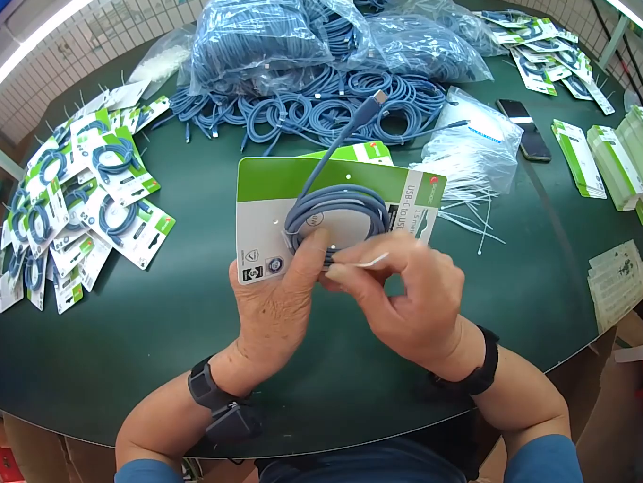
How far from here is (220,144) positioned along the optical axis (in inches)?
19.49

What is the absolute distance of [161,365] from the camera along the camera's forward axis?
35.0 centimetres

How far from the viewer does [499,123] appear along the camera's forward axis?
0.439m

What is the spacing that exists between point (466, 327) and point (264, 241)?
19.7 centimetres

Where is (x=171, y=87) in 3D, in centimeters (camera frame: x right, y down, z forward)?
(-37.5, -38.8, 58.4)

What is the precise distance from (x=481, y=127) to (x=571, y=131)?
0.980ft

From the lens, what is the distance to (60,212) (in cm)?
37.1

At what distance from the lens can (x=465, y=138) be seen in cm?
42.9

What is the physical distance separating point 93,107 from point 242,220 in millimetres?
823

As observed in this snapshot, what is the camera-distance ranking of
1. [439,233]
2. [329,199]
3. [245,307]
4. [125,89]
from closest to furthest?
[329,199], [245,307], [439,233], [125,89]

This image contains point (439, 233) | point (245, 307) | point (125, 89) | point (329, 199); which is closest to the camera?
point (329, 199)

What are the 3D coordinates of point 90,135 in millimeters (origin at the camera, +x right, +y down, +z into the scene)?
(-487, -228, 438)

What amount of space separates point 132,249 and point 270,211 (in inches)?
13.29

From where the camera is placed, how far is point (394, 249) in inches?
6.97

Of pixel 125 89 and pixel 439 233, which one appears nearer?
pixel 439 233

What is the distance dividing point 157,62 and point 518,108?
920 mm

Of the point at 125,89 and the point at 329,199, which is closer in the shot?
the point at 329,199

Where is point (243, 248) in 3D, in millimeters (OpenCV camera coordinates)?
(-58, 5, 210)

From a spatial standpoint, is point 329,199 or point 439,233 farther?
point 439,233

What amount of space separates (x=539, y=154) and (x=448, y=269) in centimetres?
45.4

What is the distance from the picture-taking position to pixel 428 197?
0.246 m

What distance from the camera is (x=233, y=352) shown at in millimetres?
238

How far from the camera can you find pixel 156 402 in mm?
237
